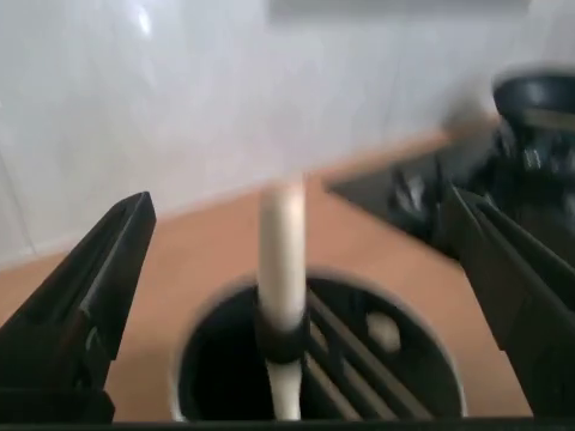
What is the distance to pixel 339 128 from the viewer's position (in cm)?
89.4

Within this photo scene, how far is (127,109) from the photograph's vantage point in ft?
1.912

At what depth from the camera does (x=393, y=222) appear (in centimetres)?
65.1

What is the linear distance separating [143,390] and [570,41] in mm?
1493

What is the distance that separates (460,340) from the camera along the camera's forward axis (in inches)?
19.39

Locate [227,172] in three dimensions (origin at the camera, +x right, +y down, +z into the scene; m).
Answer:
(-0.119, -0.083, 0.763)

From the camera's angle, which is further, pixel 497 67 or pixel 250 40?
pixel 497 67

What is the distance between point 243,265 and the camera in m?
0.586

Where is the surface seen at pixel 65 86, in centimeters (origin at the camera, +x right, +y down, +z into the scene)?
(-30.1, -17.5, 51.5)

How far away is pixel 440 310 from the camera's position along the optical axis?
533mm

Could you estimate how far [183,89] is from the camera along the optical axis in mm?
627

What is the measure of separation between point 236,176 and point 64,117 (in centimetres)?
33.2

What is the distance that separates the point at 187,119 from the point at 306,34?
0.871 ft

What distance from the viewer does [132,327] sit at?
1.521 feet

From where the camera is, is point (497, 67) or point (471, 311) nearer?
point (471, 311)

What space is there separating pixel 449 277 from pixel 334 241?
6.99 inches

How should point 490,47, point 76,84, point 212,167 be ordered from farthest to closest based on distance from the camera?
point 490,47 > point 212,167 > point 76,84

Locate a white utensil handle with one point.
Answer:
(280,281)
